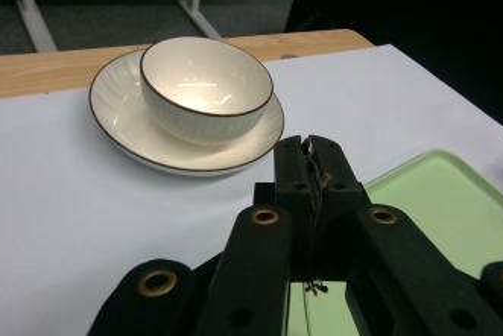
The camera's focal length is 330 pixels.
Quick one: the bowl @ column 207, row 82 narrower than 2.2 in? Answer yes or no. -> No
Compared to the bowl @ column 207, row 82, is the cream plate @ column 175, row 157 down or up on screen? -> down
